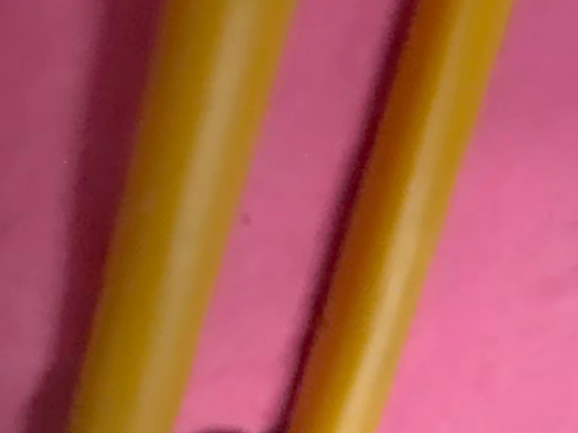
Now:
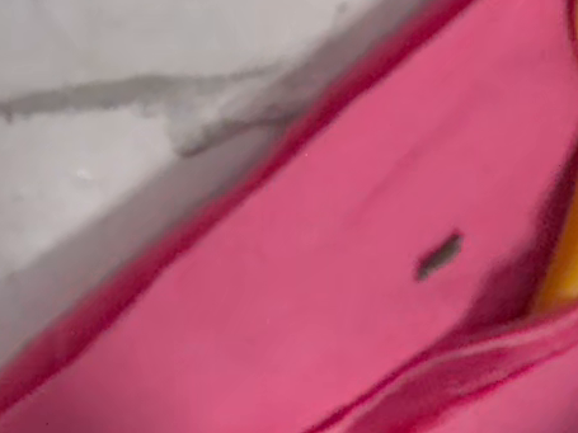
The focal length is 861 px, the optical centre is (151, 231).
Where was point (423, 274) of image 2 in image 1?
moved
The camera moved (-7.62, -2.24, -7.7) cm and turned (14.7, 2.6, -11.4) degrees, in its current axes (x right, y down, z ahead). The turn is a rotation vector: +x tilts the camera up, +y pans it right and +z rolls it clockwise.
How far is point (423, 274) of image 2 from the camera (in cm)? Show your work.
Same point in image 1: it moved, so can't triangulate
Depth ≈ 9.2 cm
